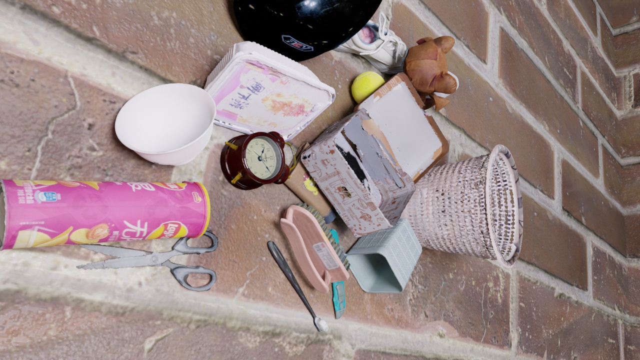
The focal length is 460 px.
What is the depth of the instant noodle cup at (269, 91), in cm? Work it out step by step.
Edges: (210, 73), (312, 122)
Actual size: about 16.2 cm
Size in pixels = sqrt((312 - 210)^2 + (122 - 73)^2) = 113 px
Distance from the camera = focal length * actual size / size in pixels = 460 * 16.2 / 113 = 65.9 cm
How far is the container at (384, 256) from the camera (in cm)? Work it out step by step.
Edges: (354, 277), (421, 246)
Actual size: about 13.3 cm
Size in pixels = sqrt((421 - 354)^2 + (277 - 246)^2) = 74 px
Distance from the camera = focal length * actual size / size in pixels = 460 * 13.3 / 74 = 82.7 cm
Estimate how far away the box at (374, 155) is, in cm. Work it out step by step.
Edges: (328, 200), (433, 119)
Actual size: about 23.0 cm
Size in pixels = sqrt((433 - 328)^2 + (200 - 119)^2) = 133 px
Distance from the camera = focal length * actual size / size in pixels = 460 * 23.0 / 133 = 79.5 cm
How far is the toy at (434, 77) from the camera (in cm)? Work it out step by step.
Edges: (437, 37), (436, 110)
Actual size: about 14.6 cm
Size in pixels = sqrt((437 - 436)^2 + (110 - 37)^2) = 73 px
Distance from the camera = focal length * actual size / size in pixels = 460 * 14.6 / 73 = 92.0 cm
